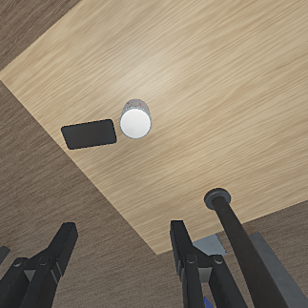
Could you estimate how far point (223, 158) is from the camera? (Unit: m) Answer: 0.576 m
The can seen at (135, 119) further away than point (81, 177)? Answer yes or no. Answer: no
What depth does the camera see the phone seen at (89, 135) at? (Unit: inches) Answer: 19.4 in
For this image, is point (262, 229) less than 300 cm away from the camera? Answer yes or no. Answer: yes
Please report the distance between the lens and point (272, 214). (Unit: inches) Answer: 70.8 in
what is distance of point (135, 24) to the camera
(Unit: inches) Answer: 15.8 in
